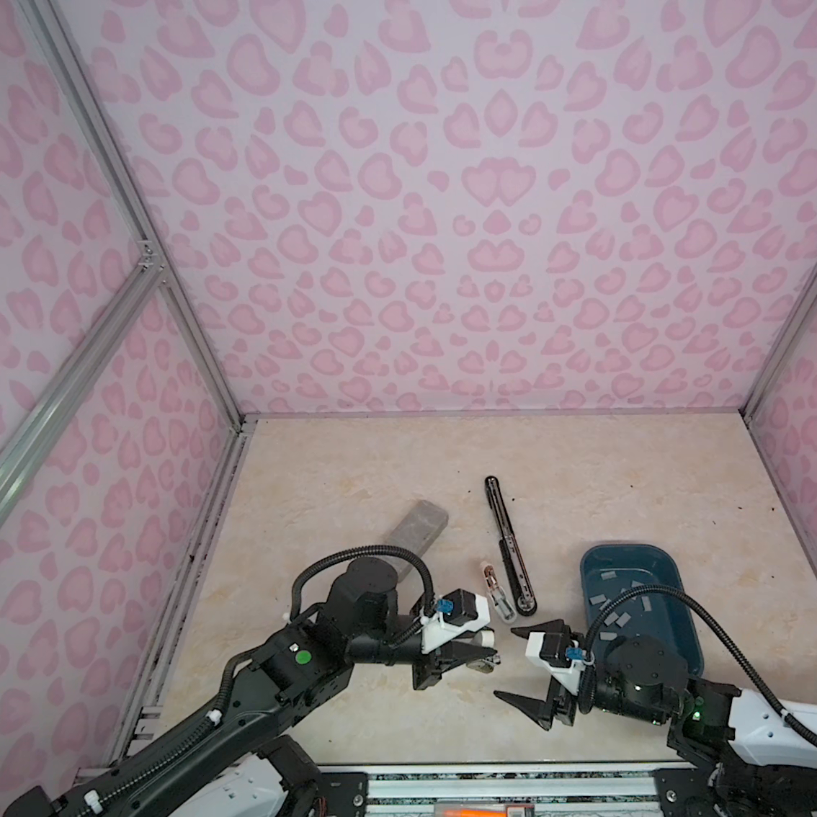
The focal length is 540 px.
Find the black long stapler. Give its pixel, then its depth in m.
(518, 573), 0.948 m
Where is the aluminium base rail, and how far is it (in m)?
(582, 813), 0.740 m
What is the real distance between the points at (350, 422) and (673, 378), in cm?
73.6
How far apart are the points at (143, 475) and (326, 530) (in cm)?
33.0
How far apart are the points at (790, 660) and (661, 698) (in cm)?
42.7
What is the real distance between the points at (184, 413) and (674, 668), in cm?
98.4
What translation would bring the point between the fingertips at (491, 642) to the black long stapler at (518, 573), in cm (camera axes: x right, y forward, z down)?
6.0, 25.8, -3.4
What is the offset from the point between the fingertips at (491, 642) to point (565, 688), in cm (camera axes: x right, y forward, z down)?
8.6, -4.5, 4.0
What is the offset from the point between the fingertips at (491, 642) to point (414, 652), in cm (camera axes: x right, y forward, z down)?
-9.2, -6.6, -1.1
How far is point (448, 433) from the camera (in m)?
1.21
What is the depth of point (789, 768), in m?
0.61
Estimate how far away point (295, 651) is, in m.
0.55
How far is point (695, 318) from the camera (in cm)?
109.1
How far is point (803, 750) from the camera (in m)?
0.52
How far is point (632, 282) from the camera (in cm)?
102.3
